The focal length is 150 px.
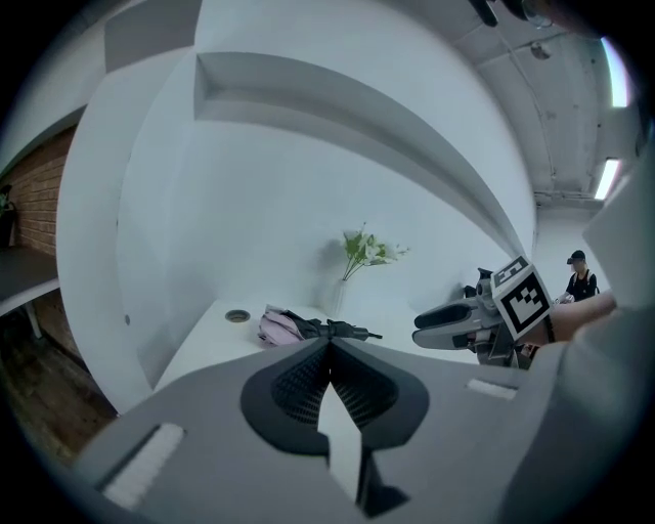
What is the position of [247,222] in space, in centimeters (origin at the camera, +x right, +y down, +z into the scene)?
(-23.6, -11.3, 41.6)

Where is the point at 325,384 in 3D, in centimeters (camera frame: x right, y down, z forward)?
(-0.1, 9.0, 9.5)

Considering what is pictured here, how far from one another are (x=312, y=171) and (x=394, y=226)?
1.212 feet

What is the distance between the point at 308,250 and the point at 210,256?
304 millimetres

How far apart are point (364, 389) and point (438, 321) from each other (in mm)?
241

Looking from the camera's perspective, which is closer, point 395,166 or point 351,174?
point 351,174

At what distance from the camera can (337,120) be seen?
0.433m

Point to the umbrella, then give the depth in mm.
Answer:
[306,329], 304 mm

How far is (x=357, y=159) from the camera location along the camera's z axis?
0.483 m

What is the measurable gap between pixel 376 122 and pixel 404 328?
0.754m

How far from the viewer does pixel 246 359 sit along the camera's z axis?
0.232 ft

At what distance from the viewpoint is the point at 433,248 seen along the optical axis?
0.677 meters

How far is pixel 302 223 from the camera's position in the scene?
18.41 inches

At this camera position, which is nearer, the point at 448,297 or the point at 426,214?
the point at 426,214

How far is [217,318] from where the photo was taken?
1.088 ft

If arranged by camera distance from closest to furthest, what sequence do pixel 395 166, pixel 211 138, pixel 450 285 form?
pixel 211 138 → pixel 395 166 → pixel 450 285

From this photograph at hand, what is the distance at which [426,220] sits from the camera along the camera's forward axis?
0.631 metres

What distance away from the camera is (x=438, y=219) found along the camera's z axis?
659 mm
